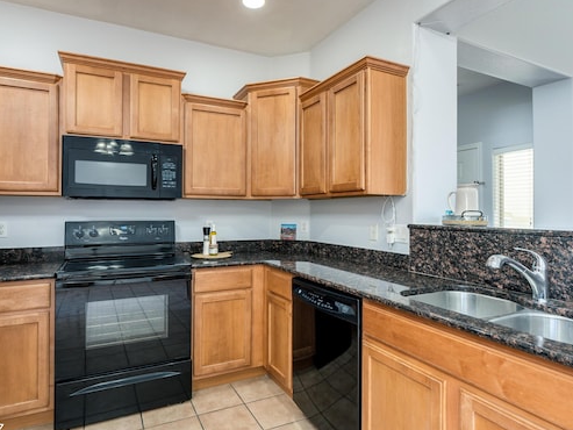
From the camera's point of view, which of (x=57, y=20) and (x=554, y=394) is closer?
(x=554, y=394)

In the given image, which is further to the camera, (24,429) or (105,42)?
(105,42)

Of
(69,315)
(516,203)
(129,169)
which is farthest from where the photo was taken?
(516,203)

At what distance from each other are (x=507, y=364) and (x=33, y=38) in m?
3.32

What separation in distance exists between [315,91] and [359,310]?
163 cm

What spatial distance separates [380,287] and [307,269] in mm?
586

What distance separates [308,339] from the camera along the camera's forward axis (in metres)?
2.05

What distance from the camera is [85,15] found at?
103 inches

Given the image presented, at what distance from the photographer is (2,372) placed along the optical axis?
6.40 feet

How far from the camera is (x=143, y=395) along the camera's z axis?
223 cm

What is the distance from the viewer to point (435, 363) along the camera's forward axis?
134 cm

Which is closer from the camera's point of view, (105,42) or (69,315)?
(69,315)

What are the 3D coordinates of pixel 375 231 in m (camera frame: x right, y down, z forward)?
(0.61, 0.11, 2.51)

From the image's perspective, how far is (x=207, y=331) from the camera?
245cm

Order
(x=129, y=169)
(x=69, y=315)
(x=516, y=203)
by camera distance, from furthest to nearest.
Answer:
(x=516, y=203) → (x=129, y=169) → (x=69, y=315)

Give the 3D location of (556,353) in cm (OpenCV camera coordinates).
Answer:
(70, 36, 98)

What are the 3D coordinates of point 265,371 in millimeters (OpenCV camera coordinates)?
(-160, 1164, 2722)

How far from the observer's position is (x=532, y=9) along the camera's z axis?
2.63 meters

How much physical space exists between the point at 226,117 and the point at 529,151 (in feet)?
11.5

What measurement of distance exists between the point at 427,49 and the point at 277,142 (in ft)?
3.99

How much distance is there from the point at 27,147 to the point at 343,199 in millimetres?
2217

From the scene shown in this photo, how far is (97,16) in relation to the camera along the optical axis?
264 centimetres

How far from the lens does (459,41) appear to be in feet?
7.83
